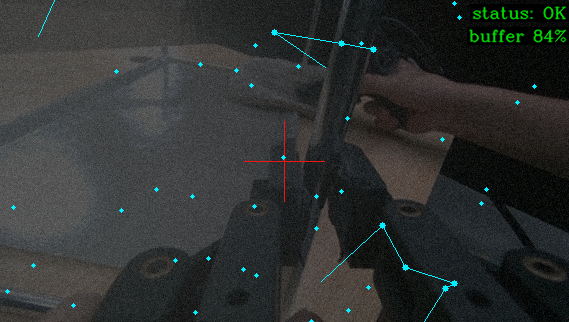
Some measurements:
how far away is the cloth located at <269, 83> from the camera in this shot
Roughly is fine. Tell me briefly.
43cm or so.
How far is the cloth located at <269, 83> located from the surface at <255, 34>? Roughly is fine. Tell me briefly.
Best guess: 103cm.
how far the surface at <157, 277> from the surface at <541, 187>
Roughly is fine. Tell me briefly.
~138cm
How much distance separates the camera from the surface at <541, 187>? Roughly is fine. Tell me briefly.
It's about 105cm away.
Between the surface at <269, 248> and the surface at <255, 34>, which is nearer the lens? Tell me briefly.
the surface at <269, 248>
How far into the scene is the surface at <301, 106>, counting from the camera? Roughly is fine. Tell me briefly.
42cm or so.
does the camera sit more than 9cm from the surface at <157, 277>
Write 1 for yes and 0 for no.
0
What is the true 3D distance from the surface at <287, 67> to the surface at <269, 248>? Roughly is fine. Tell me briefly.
Approximately 41cm.
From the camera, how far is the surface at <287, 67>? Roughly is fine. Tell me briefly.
44cm or so.
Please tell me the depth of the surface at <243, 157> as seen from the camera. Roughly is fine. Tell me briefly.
Approximately 30cm.
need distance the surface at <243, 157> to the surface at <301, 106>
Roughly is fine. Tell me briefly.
Approximately 15cm.
